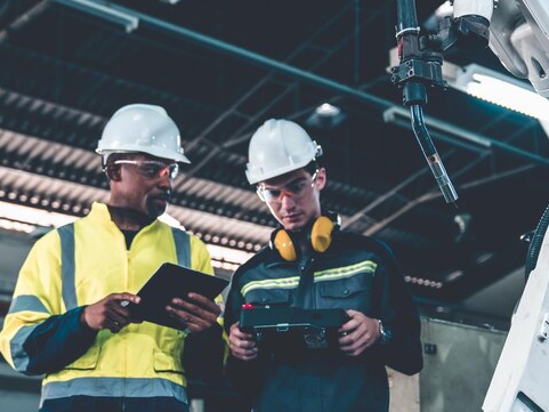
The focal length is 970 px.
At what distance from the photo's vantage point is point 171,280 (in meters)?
3.32

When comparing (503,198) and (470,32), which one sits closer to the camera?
(470,32)

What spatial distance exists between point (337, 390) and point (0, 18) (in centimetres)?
817

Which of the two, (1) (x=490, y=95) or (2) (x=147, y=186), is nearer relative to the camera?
(2) (x=147, y=186)

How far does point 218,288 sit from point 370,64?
349 inches

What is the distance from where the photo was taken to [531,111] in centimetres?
590

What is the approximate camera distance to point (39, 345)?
343 centimetres

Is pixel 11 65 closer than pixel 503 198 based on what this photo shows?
Yes

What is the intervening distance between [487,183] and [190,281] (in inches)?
478

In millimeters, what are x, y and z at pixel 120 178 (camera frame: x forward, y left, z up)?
(3890, 618, 110)

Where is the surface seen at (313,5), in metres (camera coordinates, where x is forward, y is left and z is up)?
(11.02, -0.44, 2.29)

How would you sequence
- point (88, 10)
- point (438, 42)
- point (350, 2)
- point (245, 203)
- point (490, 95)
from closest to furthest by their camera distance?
point (438, 42) < point (490, 95) < point (88, 10) < point (350, 2) < point (245, 203)

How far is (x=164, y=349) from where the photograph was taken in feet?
11.7

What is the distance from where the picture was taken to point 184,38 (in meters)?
10.2

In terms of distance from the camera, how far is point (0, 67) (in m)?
11.0

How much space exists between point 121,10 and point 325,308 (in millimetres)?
5695

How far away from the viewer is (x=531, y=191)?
50.3ft

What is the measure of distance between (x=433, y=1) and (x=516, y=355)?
8283mm

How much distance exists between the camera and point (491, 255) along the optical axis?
16179 millimetres

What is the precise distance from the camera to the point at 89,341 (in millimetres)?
3389

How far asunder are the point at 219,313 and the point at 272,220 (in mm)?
10841

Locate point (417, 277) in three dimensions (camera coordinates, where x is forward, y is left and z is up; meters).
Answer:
(16.40, -2.42, -1.22)

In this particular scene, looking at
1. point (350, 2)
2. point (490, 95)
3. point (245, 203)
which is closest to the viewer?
point (490, 95)
